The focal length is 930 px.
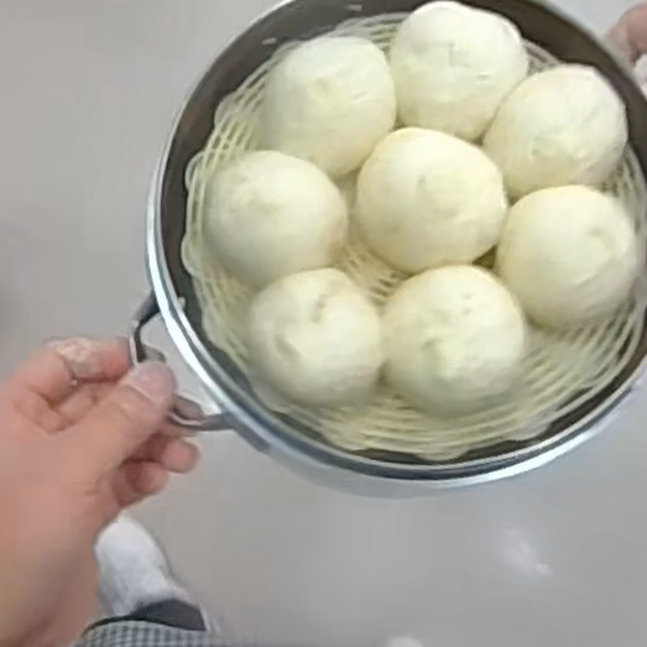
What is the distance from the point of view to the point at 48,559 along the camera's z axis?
0.309 meters

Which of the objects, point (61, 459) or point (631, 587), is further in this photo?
point (631, 587)

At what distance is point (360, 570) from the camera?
148.5cm

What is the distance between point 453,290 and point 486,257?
0.113 ft

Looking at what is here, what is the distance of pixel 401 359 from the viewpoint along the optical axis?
321mm

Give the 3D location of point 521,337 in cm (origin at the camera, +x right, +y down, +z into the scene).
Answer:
(6.7, 0.4, 32.2)

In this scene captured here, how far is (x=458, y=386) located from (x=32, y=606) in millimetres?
161

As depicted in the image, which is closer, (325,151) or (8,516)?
(8,516)

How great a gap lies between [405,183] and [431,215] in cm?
1.4

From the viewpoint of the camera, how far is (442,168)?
0.324 meters

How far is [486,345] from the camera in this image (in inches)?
12.47

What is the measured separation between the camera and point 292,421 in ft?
1.108

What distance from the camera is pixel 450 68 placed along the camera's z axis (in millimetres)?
335

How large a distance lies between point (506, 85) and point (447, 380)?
0.112m

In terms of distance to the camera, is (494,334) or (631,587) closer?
(494,334)

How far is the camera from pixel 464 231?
323 mm

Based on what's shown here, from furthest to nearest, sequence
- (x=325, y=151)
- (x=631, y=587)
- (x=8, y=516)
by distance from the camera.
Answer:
(x=631, y=587), (x=325, y=151), (x=8, y=516)

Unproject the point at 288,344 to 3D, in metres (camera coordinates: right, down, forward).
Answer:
(-0.012, 0.007, 0.312)

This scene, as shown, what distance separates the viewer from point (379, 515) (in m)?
1.480

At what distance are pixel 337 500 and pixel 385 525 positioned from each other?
0.085 meters

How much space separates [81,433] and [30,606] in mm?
59

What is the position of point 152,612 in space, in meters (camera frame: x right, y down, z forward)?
(-0.208, 0.351, 1.126)

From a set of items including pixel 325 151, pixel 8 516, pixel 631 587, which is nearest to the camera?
pixel 8 516
